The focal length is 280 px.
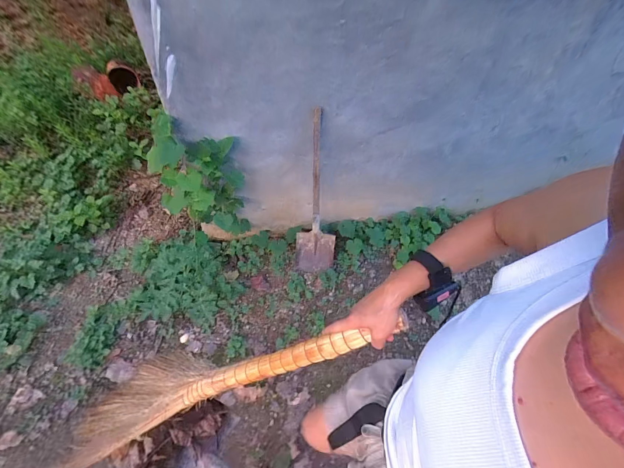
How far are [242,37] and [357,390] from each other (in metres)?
0.997

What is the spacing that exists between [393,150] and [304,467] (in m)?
1.465

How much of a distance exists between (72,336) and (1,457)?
1.590 ft

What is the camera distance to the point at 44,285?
1594mm

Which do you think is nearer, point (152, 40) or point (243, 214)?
point (152, 40)

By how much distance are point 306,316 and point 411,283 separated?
3.813 feet

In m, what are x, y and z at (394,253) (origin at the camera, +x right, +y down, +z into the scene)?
(0.507, 0.121, 1.735)

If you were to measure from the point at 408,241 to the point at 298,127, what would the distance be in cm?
96.7

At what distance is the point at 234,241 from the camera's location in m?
1.738

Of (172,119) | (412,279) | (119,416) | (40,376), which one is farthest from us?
(40,376)

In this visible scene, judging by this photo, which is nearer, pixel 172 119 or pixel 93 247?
pixel 172 119

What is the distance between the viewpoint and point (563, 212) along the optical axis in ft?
0.987

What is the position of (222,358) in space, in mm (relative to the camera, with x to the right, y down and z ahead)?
(-444, 614, 1402)

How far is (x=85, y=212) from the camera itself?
1.858 m

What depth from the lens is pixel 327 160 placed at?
4.546ft

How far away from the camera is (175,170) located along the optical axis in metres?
1.214

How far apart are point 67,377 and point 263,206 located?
1244mm

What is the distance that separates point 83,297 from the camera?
5.284ft

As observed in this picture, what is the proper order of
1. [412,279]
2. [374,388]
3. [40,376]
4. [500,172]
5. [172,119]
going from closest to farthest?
[412,279] < [374,388] < [172,119] < [40,376] < [500,172]

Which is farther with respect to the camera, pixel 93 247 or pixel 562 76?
pixel 93 247

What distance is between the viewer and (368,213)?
177.6 cm

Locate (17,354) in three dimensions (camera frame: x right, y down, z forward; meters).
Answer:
(-1.426, 0.582, 1.369)

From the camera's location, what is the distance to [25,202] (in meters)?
2.060
